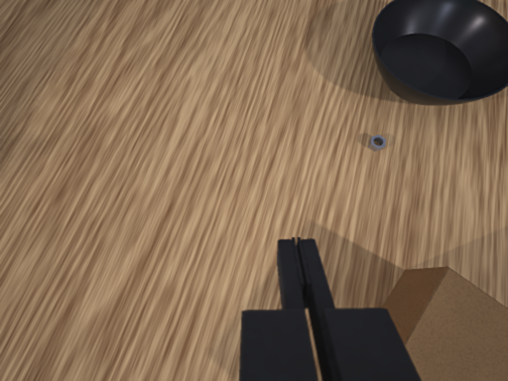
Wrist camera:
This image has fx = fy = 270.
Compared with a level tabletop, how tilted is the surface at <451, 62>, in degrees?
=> About 0 degrees
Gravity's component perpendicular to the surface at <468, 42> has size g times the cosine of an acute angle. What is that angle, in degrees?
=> About 55 degrees
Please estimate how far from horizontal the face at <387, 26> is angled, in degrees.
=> About 58 degrees
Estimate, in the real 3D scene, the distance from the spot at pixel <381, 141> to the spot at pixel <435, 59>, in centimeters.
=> About 11 centimeters
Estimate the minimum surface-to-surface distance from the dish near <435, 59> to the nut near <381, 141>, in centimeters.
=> About 4 centimeters
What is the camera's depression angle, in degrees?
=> About 71 degrees
